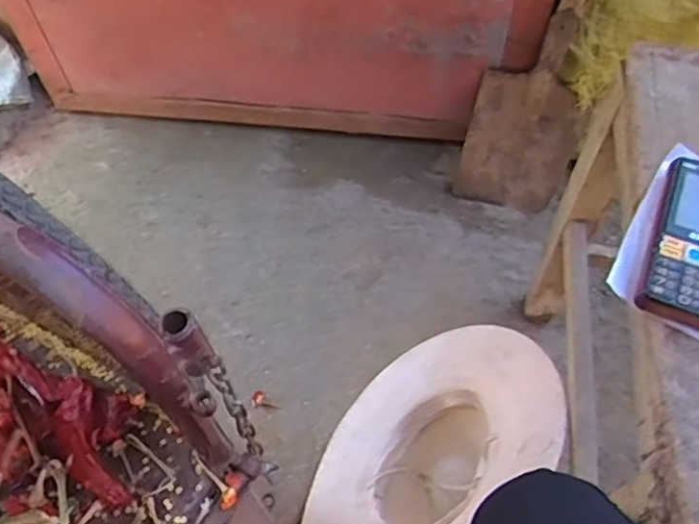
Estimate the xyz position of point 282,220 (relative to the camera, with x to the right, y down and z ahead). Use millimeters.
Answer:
(-107, -66, 1037)

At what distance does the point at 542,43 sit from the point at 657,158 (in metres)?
0.418

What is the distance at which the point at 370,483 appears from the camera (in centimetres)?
74.0

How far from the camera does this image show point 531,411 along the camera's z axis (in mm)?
645

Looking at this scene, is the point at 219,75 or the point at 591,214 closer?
the point at 591,214

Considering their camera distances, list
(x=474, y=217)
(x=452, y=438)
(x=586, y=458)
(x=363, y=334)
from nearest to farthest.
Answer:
(x=586, y=458) → (x=452, y=438) → (x=363, y=334) → (x=474, y=217)

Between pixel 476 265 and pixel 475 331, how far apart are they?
19.4 cm

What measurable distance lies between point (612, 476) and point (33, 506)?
657 millimetres

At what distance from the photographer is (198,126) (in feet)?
3.611

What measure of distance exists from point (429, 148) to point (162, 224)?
437 mm

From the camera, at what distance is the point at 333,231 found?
39.46 inches

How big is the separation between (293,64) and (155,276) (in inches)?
15.02

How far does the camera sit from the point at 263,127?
3.586 ft

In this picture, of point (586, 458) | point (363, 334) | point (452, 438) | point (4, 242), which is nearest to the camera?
point (4, 242)

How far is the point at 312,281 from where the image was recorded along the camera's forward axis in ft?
3.091

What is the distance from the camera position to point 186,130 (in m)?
1.096

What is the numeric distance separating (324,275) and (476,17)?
404mm

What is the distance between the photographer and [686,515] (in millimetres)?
366

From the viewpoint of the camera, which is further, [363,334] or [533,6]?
[363,334]

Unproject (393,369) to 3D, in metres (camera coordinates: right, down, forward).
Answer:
(0.057, 0.139, 0.844)

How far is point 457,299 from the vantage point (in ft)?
3.049

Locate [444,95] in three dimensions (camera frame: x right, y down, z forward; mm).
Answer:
(140, -245, 965)

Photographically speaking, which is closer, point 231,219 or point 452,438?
point 452,438
